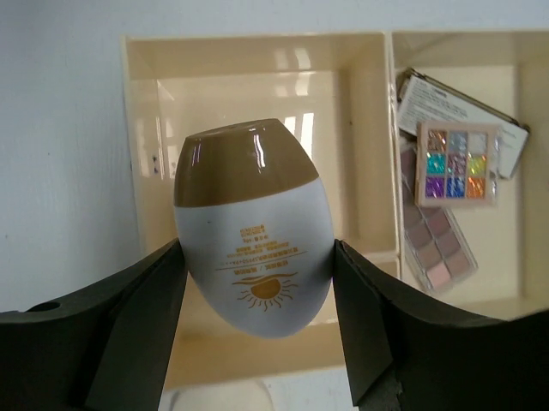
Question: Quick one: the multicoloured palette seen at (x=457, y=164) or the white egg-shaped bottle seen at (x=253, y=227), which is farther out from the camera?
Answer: The multicoloured palette.

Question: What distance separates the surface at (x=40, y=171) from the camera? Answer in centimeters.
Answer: 26.2 cm.

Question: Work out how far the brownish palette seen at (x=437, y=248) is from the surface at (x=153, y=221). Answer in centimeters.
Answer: 24.0 cm.

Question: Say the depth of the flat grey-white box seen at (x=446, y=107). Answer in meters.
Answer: 0.283 m.

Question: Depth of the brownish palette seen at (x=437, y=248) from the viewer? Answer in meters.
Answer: 0.298 m.

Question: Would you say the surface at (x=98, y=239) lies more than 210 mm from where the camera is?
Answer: Yes.

